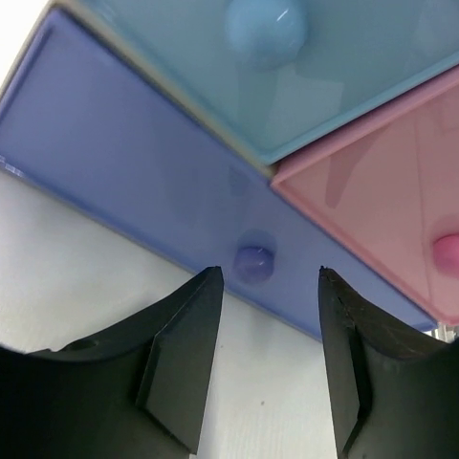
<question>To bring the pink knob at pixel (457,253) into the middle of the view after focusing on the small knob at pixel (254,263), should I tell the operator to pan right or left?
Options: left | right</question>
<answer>right</answer>
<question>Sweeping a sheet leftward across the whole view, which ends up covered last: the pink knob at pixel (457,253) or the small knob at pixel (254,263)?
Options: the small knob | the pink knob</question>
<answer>the small knob</answer>
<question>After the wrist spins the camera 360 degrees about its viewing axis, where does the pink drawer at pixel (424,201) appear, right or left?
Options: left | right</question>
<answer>right</answer>
